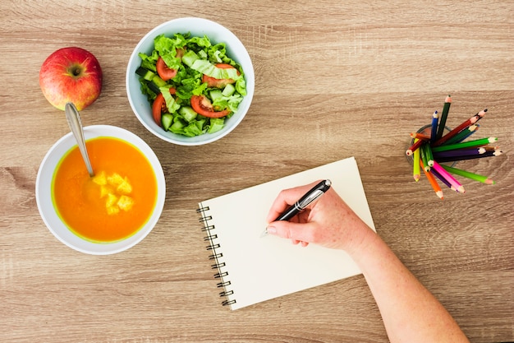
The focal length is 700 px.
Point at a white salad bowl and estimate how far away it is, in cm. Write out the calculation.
Position in the image: (195, 30)
Opposite edges: (139, 119), (234, 35)
Span in the image = √((234 − 139)² + (119 − 35)²) = 127 px
Real span ≈ 15.8 cm
Depth = focal length × real span / span in the image = 700 × 15.8 / 127 = 87.1 cm
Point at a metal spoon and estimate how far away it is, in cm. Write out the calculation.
Position in the image: (78, 133)
Opposite edges: (68, 103), (92, 176)
Span in the image = √((92 − 68)² + (176 − 103)²) = 77 px
Real span ≈ 8.9 cm
Depth = focal length × real span / span in the image = 700 × 8.9 / 77 = 80.9 cm
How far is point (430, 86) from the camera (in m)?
0.945
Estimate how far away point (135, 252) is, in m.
0.900
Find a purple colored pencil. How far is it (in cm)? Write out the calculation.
Position in the image: (470, 156)
Opposite edges: (436, 159), (502, 152)
Span in the image = √((502 − 436)² + (159 − 152)²) = 66 px
Real span ≈ 7.8 cm
Depth = focal length × real span / span in the image = 700 × 7.8 / 66 = 82.7 cm
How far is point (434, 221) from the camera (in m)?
0.936
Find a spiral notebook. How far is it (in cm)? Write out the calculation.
Position in the image: (271, 252)
Opposite edges: (215, 269), (364, 195)
Span in the image = √((364 − 215)² + (269 − 195)²) = 166 px
Real span ≈ 21.9 cm
Depth = focal length × real span / span in the image = 700 × 21.9 / 166 = 92.3 cm
